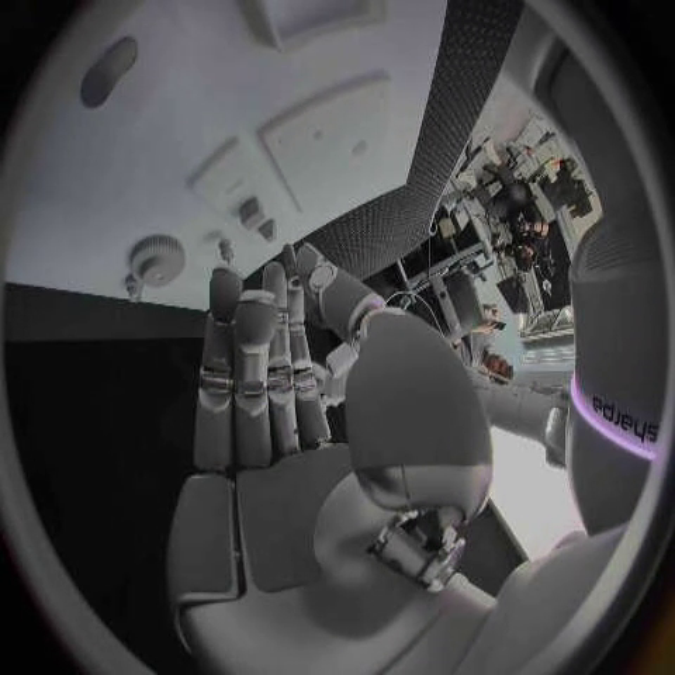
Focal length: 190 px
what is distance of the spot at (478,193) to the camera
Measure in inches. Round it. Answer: Close to 64 in.
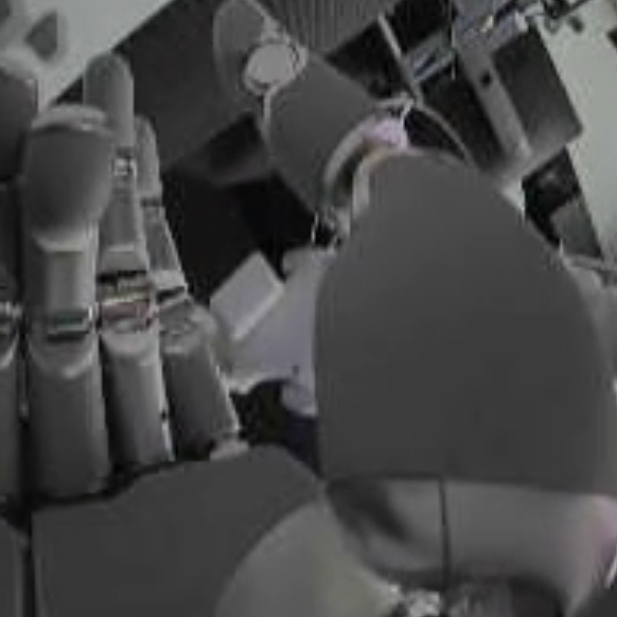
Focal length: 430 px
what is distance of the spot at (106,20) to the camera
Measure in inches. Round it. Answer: Close to 8 in.
